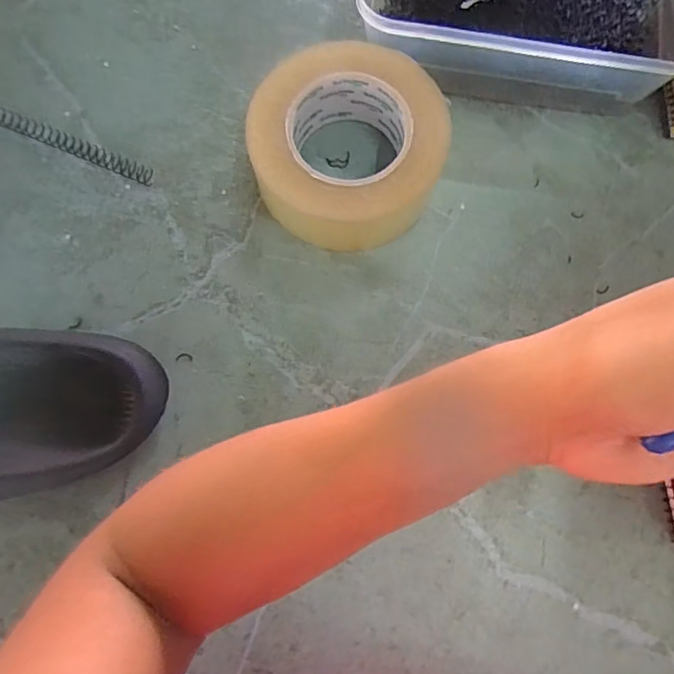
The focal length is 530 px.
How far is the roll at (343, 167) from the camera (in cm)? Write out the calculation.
Opposite edges: (347, 41), (347, 251)
Physical size ≈ 14.6 cm
Size in the image = 251 - 41 = 210 px
Distance = focal length * physical size / size in the image = 530 * 14.6 / 210 = 36.8 cm
